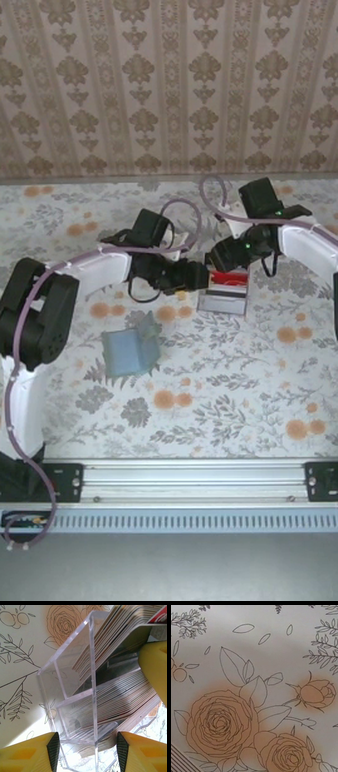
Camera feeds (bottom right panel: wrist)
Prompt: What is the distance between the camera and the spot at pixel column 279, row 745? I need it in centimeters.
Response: 16

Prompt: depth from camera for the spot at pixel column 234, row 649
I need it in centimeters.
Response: 16

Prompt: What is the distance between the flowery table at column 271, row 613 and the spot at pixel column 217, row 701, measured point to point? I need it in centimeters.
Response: 6

